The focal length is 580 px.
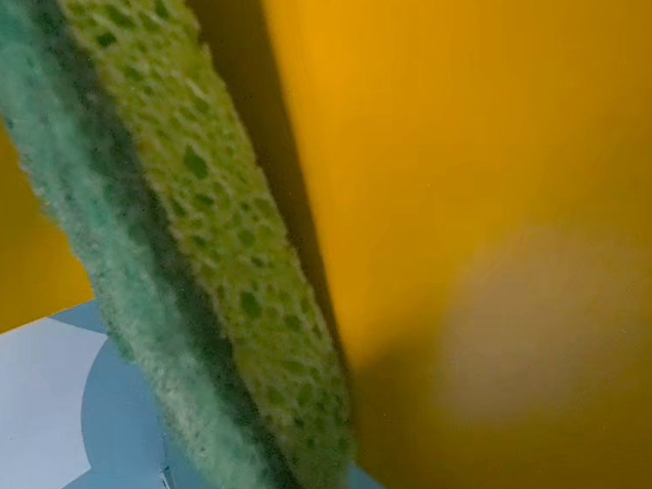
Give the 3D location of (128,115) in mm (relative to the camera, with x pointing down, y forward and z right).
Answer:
(-17, 78, -28)

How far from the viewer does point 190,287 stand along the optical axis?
8.4cm

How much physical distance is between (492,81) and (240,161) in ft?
0.148

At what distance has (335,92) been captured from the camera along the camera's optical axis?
0.215 ft

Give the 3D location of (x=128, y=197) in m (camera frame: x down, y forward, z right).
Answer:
(-0.007, 0.080, -0.028)

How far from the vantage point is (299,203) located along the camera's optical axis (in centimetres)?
8.8

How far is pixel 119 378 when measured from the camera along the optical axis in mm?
519

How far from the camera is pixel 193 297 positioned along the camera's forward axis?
8.5 cm

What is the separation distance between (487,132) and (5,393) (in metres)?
0.512

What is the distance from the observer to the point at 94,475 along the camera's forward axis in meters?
0.544

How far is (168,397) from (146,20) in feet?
0.187

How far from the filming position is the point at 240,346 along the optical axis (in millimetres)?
88

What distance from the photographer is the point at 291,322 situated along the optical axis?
90mm

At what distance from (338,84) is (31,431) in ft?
1.713

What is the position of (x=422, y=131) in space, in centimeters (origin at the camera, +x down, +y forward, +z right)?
(-1.0, 5.6, 0.9)

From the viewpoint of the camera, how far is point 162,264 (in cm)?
8.3
